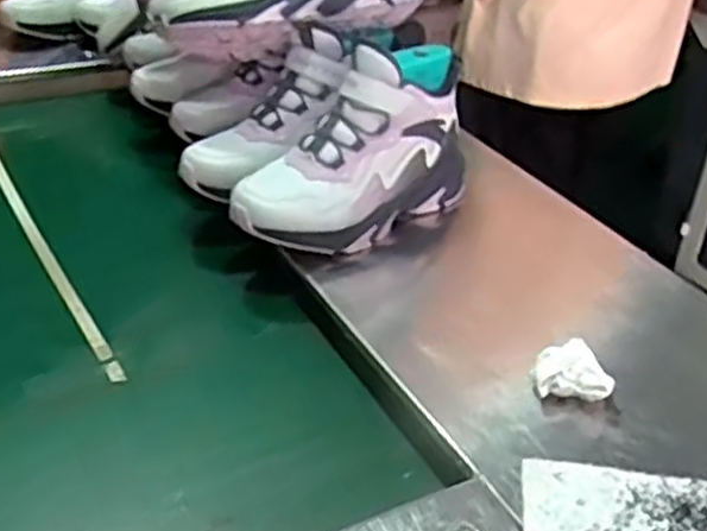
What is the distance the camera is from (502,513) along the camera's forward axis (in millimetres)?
506

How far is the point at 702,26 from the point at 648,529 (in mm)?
1567

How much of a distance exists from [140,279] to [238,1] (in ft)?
0.861

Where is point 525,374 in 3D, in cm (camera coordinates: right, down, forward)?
(12.1, 7.7, 60.4)

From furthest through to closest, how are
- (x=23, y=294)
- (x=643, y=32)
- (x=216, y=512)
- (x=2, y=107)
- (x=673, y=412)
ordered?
(x=643, y=32)
(x=2, y=107)
(x=23, y=294)
(x=673, y=412)
(x=216, y=512)

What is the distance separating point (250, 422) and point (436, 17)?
1.206 m

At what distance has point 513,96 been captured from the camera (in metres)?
1.158

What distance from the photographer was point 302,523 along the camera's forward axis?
539 millimetres

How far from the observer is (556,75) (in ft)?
3.734

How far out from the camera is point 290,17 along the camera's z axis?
0.748 m

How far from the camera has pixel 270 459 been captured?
0.577 meters

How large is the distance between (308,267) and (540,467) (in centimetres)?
28.4

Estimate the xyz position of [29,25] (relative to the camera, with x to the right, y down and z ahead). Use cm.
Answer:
(-41.9, -31.0, 108.8)

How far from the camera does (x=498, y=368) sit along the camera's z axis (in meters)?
0.627

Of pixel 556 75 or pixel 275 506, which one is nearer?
pixel 275 506

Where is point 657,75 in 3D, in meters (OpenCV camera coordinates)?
(0.423, -0.264, 1.189)

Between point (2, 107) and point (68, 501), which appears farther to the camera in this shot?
point (2, 107)

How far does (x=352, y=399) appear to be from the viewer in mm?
632

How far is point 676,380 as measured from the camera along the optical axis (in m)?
0.614

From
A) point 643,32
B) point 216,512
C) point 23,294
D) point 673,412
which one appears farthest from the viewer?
point 643,32

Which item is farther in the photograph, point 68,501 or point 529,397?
point 529,397

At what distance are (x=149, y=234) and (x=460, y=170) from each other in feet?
1.003

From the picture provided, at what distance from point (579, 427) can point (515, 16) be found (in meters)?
0.686
